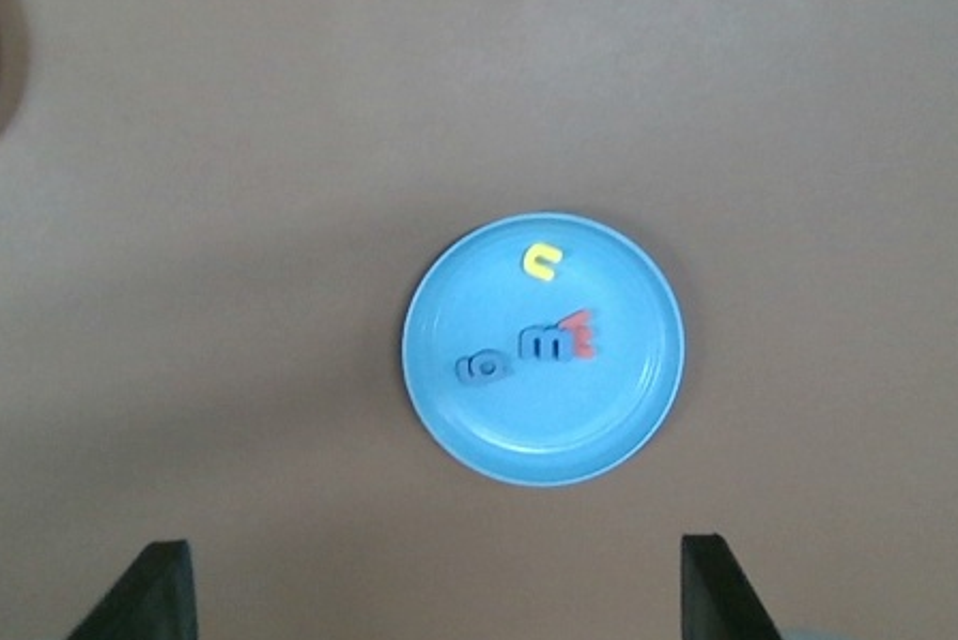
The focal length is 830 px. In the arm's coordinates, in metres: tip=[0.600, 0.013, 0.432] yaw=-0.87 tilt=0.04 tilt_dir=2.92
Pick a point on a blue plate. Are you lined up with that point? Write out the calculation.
Blue plate: pixel (544, 330)
Spot straight below the gripper: (491, 248)
Gap right in the image ≈ 0.037 m
Gap up in the image ≈ -0.061 m
Image right, in the arm's axes = (cos(yaw), sin(yaw)) = (cos(-0.87), sin(-0.87)) = (0.645, -0.764)
Image up, in the arm's axes = (-sin(yaw), cos(yaw)) = (0.764, 0.645)
Move = gap right × image right + gap up × image up = 0.037 × (0.645, -0.764) + (-0.061) × (0.764, 0.645) = (-0.023, -0.068) m
New position = tip + move = (0.600, 0.013) + (-0.023, -0.068) = (0.577, -0.055) m
Distance to move = √((-0.023)² + (-0.068)²) = 0.072 m
Lined up (within 0.02 m)? 0.072 ≥ 0.02, so no
